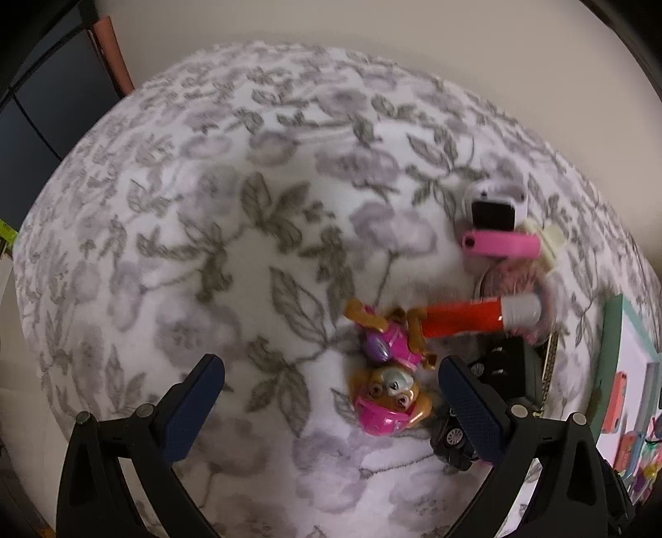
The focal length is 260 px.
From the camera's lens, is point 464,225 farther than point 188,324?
Yes

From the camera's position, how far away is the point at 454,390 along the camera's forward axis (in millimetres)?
90

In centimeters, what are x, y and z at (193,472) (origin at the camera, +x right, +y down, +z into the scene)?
(-9.5, 13.0, 12.1)

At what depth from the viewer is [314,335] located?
156 millimetres

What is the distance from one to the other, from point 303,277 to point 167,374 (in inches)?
4.73

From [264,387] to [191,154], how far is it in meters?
0.233

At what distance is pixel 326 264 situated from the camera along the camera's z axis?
0.171 meters

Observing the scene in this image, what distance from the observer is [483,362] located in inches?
5.00

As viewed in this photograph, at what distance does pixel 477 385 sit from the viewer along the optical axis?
79 millimetres

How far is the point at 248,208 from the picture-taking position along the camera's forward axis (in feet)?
0.608

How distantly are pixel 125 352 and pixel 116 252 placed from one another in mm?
96

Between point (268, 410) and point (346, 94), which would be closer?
point (268, 410)

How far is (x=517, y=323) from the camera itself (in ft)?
0.364

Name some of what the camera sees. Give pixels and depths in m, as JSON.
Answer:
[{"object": "pink-and-gold pup toy", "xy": [389, 385], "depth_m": 0.118}, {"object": "toy car", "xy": [451, 439], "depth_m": 0.107}, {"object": "pink clip", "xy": [501, 244], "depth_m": 0.135}, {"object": "orange tube", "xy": [468, 319], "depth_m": 0.125}, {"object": "floral bedspread", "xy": [207, 232], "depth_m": 0.179}]

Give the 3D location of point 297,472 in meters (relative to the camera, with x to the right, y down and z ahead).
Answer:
(-0.020, 0.118, 0.126)

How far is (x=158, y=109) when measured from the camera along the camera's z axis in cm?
25.5

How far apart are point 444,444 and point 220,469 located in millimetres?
140
